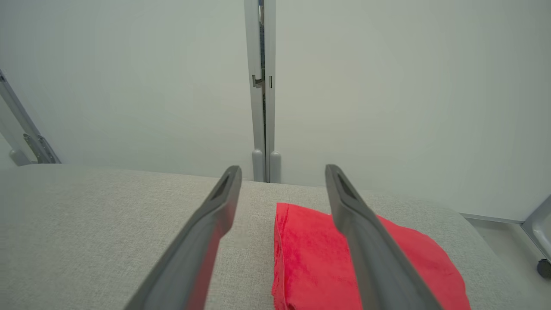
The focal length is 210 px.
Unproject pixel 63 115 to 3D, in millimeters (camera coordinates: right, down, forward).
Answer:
(-856, -155, 819)

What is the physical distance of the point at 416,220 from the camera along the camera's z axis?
0.375 meters

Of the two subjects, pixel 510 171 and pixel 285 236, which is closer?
pixel 285 236

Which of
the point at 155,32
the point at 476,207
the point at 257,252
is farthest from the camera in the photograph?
the point at 476,207

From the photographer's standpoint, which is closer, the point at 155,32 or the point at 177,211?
the point at 177,211

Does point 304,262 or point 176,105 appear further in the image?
point 176,105

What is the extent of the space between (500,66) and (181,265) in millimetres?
836

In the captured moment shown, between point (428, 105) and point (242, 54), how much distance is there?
57.3 centimetres

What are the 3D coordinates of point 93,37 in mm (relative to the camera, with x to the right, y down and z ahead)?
(-578, -367, 643)

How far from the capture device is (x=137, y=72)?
2.270 feet

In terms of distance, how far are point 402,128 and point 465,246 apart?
0.416m

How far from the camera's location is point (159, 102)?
73.9cm

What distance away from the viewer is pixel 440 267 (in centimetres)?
23.4

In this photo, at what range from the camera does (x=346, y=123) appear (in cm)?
68.7

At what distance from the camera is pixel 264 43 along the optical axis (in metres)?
0.602

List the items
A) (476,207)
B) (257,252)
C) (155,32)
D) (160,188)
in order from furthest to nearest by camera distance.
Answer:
(476,207), (155,32), (160,188), (257,252)

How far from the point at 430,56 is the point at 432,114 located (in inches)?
6.90

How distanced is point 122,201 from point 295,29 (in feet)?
1.881

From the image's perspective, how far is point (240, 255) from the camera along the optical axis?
30.7 cm

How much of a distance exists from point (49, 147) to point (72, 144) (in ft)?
0.480

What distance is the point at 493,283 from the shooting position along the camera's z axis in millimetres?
288

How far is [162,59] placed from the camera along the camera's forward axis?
656 millimetres

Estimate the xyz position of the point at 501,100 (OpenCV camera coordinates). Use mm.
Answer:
(653, -152, 584)
